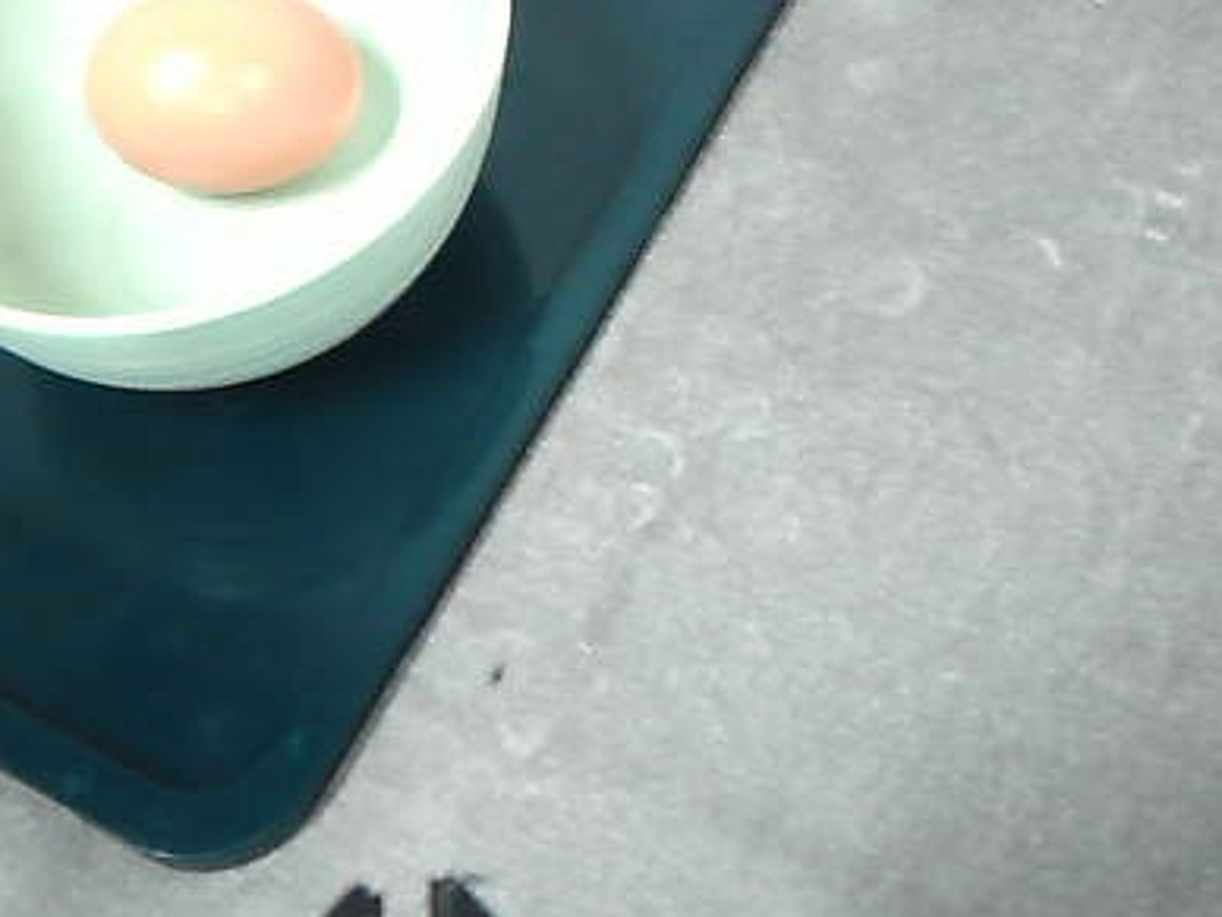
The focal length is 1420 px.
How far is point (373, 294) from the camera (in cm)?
27.0
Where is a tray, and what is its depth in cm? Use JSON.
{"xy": [155, 600], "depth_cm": 28.9}
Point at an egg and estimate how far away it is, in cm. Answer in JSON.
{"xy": [225, 86], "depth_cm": 28.8}
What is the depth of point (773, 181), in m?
0.313
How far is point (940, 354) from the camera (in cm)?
29.0
